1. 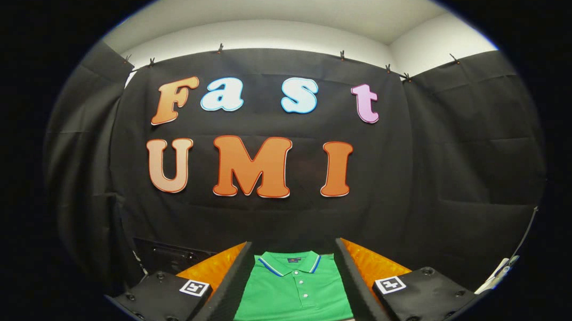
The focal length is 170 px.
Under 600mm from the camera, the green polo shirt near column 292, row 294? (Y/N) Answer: Y.
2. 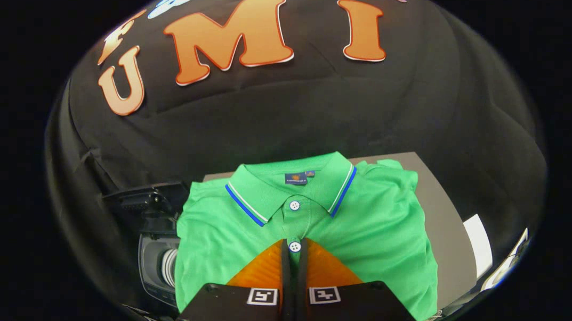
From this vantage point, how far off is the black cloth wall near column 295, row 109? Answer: Around 554mm.
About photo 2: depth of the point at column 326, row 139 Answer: I'd say 639mm.
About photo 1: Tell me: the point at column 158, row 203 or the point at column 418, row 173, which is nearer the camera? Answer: Closer: the point at column 158, row 203
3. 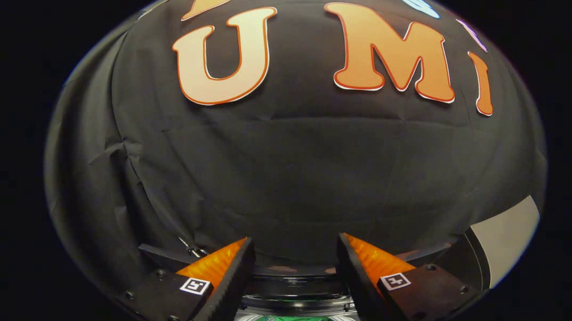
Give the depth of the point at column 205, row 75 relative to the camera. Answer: Depth: 342mm.
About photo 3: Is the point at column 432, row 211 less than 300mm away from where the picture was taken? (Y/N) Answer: N.
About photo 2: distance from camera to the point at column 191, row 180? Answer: Somewhere near 732mm.
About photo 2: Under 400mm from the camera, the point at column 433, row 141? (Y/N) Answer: N.
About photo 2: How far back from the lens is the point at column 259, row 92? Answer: The depth is 504mm.
